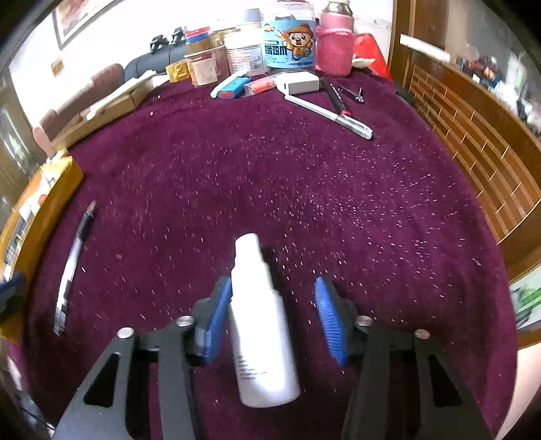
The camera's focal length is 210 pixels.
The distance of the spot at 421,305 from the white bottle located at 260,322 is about 0.111 m.
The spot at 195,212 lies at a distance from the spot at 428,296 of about 0.193 m.
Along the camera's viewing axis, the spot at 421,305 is 0.110 m out.
